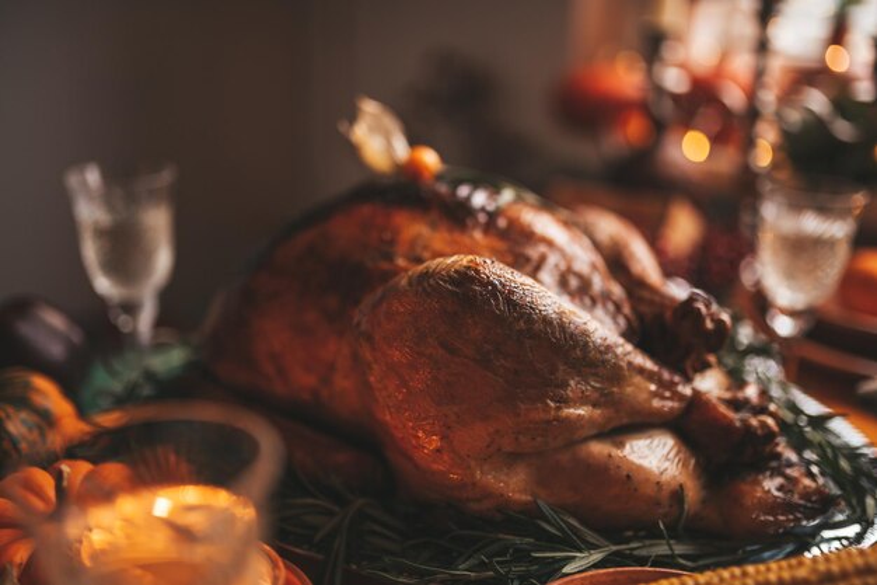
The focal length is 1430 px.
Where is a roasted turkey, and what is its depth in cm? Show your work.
Location: (507, 361)
Edges: (251, 272), (827, 495)
Span in pixels = sqrt((827 - 251)^2 + (495 - 272)^2) = 618 px
Actual span: about 36.9 cm
Distance from the camera = focal length * actual span / span in pixels = 1430 * 36.9 / 618 = 85.4 cm
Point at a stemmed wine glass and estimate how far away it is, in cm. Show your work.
Location: (125, 240)
Edges: (116, 173), (142, 351)
Span in pixels = sqrt((142 - 116)^2 + (351 - 173)^2) = 180 px
Actual span: about 13.6 cm
Distance from the camera = focal length * actual span / span in pixels = 1430 * 13.6 / 180 = 108.0 cm
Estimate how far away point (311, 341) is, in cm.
91.3
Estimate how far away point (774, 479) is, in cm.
85.6
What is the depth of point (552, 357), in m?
0.814
